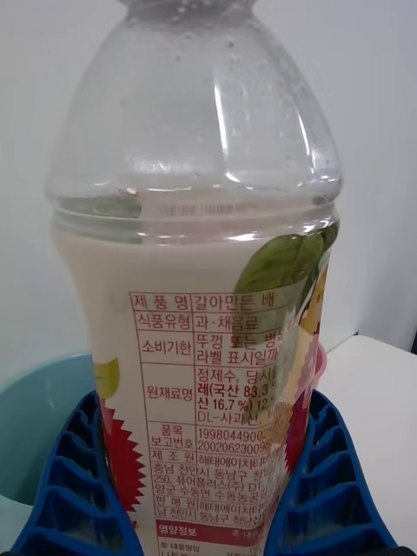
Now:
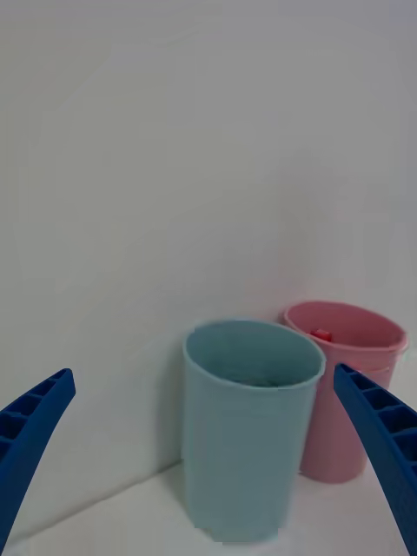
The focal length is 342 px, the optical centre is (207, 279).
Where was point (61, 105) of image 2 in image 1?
out of view
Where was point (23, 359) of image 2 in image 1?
out of view
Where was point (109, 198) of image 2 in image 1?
out of view
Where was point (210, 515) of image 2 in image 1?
out of view
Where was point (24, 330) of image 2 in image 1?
out of view
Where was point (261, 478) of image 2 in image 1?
out of view
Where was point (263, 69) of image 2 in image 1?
out of view
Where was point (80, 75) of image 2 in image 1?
out of view
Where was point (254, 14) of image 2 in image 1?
out of view
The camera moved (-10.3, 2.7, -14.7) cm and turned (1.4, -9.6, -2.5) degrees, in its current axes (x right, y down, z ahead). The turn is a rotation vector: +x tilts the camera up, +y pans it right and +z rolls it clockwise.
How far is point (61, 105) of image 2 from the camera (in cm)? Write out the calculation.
Same point in image 1: out of view, so can't triangulate
Depth ≈ 29.1 cm
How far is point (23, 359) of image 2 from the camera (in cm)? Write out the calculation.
Same point in image 1: out of view, so can't triangulate
Depth ≈ 32.3 cm
